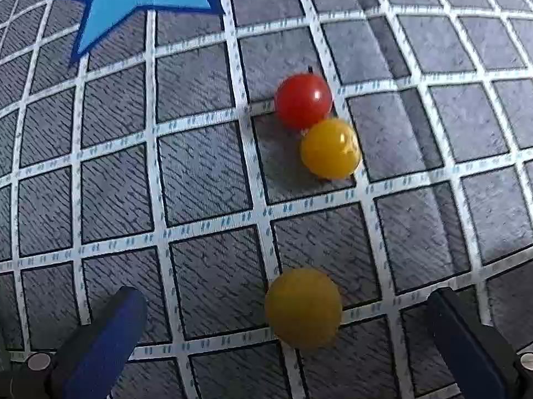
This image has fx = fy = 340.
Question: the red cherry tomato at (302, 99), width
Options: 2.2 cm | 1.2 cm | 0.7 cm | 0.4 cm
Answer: 2.2 cm

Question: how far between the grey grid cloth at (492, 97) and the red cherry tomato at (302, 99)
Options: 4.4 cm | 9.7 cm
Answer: 9.7 cm

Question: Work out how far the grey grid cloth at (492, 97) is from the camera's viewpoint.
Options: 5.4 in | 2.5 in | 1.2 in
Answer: 5.4 in

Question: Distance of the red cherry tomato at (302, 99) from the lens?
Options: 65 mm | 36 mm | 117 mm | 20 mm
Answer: 117 mm

